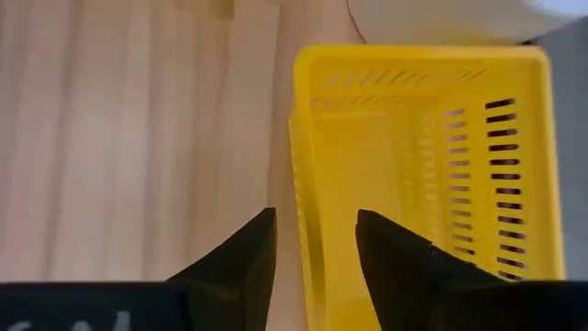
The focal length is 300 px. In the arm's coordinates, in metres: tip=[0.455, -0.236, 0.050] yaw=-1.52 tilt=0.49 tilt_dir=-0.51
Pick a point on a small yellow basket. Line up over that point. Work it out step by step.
Small yellow basket: pixel (423, 165)
Where the gripper would land: (285, 206)
Error right in the image ≈ 0.073 m
Error up in the image ≈ 0.022 m
Image right, in the arm's axes = (cos(yaw), sin(yaw)) = (cos(-1.52), sin(-1.52)) = (0.051, -0.999)
Image up, in the arm's axes = (-sin(yaw), cos(yaw)) = (0.999, 0.051)
Move = error right × image right + error up × image up = 0.073 × (0.051, -0.999) + 0.022 × (0.999, 0.051) = (0.026, -0.072) m
Goal = tip + move = (0.455, -0.236) + (0.026, -0.072) = (0.481, -0.308) m
Distance to move = √(0.026² + (-0.072)²) = 0.077 m
Lined up before the move (within 0.02 m)? 0.077 ≥ 0.02, so no
